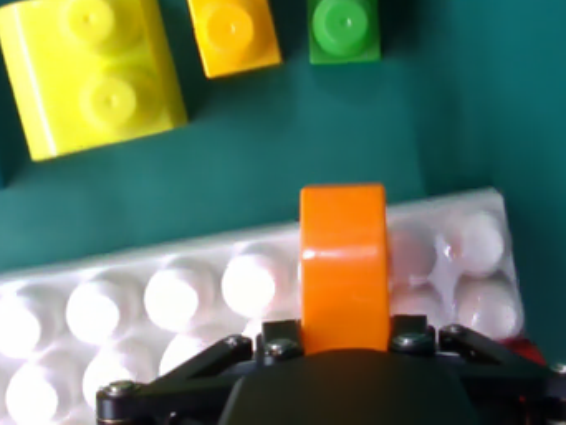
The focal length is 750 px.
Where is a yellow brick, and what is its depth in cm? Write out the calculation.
Pixel: (80, 35)
Edges: (11, 87), (167, 47)
Span in pixels = √((167 - 11)² + (87 - 47)²) = 161 px
True span ≈ 6.4 cm
Depth = focal length × true span / span in pixels = 750 × 6.4 / 161 = 29.8 cm
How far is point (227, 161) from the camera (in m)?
0.346
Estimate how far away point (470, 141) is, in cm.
35.1
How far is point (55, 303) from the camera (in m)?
0.316
